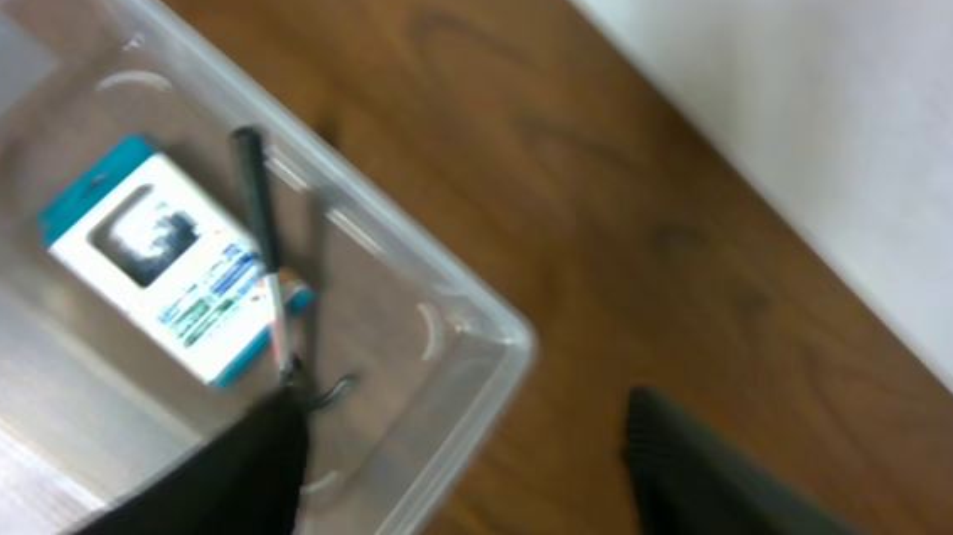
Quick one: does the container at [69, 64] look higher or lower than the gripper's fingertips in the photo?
Higher
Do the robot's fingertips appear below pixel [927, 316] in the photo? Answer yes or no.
Yes
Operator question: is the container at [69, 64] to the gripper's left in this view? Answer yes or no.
Yes
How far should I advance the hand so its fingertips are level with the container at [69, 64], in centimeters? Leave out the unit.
27.5
